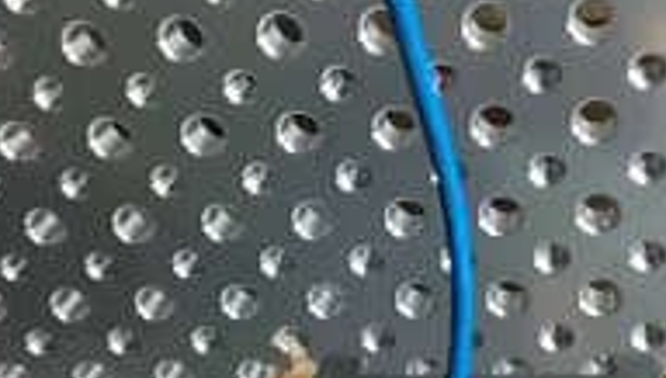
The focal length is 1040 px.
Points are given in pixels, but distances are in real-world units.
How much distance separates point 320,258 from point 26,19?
0.075 metres

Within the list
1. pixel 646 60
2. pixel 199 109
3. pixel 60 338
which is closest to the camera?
pixel 646 60

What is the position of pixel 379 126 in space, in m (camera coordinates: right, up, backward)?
(0.009, 0.013, -0.212)

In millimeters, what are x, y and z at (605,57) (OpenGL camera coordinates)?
(51, 25, -196)

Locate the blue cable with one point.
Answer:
(417, 81)

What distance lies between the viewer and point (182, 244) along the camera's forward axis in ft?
0.769

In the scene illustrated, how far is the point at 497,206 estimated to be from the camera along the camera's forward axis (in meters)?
0.219

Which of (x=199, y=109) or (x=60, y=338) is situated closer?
(x=199, y=109)

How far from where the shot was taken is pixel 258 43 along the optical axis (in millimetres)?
210

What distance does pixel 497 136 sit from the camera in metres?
0.211

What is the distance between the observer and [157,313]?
245mm

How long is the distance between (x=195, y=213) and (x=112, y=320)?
0.037m

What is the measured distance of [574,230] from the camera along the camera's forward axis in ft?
0.696

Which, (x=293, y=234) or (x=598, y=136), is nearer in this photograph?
(x=598, y=136)

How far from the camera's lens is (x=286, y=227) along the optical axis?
22.7 cm

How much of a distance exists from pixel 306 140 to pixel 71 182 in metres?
0.054

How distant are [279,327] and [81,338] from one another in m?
0.048

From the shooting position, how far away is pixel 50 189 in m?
0.235
